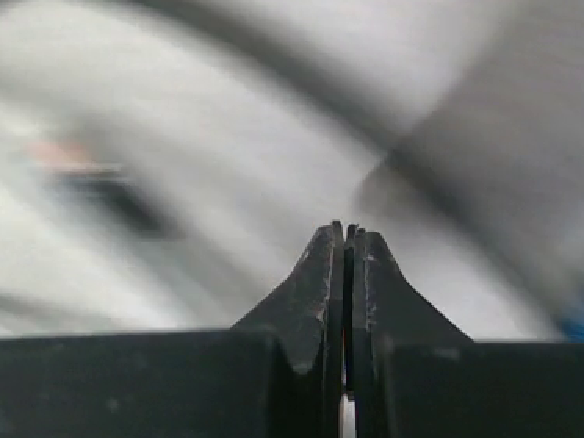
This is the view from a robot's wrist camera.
(1) Camera distance of the surface at <30, 254>?
Solution: 22.2 cm
(2) Order the surface at <169, 75> and the surface at <238, 385> by distance to the camera: which is closest?
Solution: the surface at <238, 385>
(3) So how far away from us is the surface at <273, 236> in this picture?
Solution: 18.0 cm
(4) Are the camera and the surface at <46, 157> separated by more than 50 cm? Yes or no?
Solution: no
(5) What's the depth of the surface at <115, 222> in this frame?
Solution: 20.0 cm
(6) How far does the camera sit from the surface at <122, 177>?
Solution: 18.9 cm
(7) In three-dimensional space, how far apart are the surface at <273, 236> and the surface at <238, 385>?
Solution: 14.4 cm
